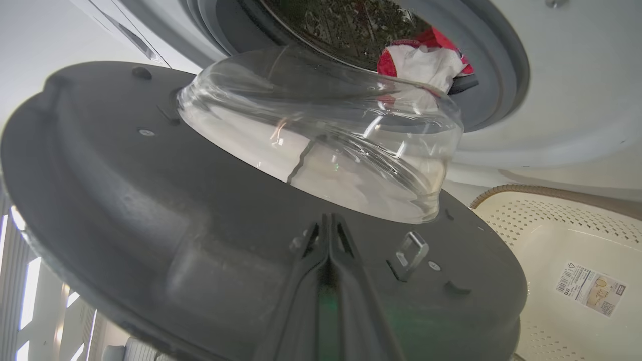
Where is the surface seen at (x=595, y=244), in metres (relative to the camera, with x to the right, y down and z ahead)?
(0.449, 0.071, 0.379)

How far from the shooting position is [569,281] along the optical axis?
401 mm

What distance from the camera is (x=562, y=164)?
0.291 m

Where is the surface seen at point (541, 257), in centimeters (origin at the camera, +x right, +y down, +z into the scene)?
(36.6, 9.2, 39.4)

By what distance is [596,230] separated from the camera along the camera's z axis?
363mm

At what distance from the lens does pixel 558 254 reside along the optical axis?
1.282 ft

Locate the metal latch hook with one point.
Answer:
(409, 253)

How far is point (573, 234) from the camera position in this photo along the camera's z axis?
37.7cm

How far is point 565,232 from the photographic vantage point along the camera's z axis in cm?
37.8

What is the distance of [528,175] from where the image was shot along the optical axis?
1.221 feet

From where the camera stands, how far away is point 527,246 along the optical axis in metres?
0.392
